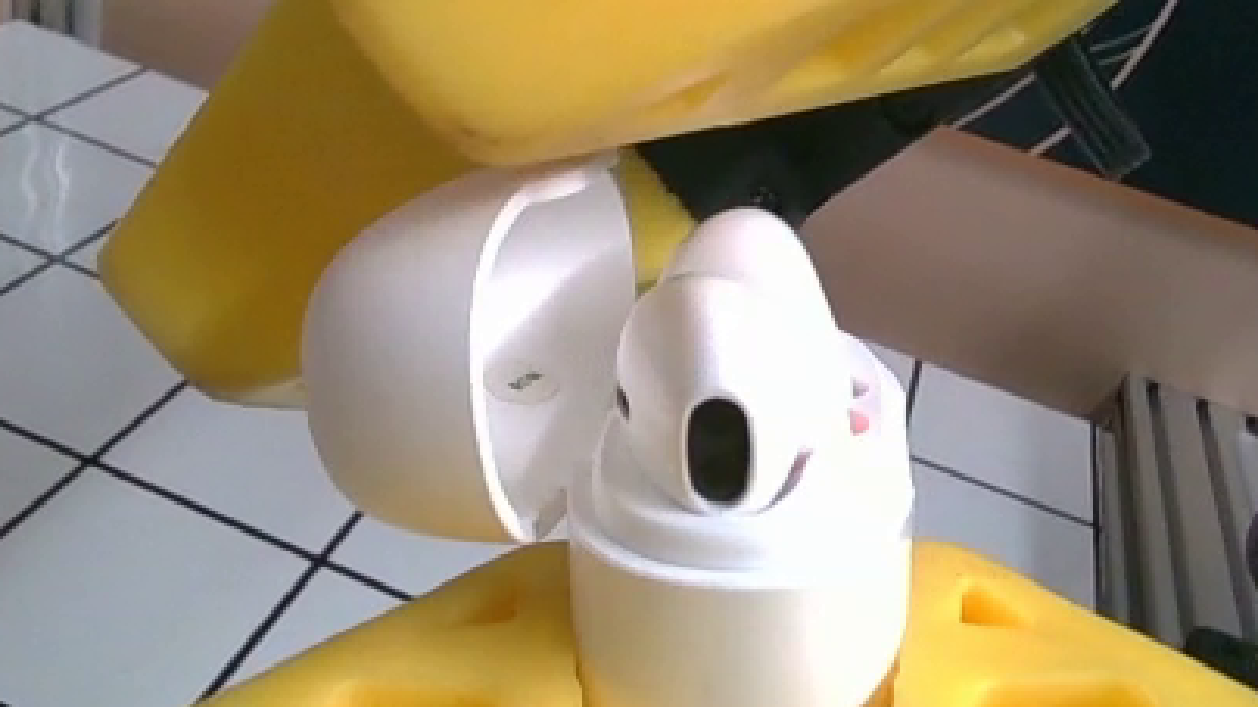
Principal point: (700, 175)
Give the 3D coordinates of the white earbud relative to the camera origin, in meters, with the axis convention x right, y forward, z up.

0.001, 0.068, -0.012

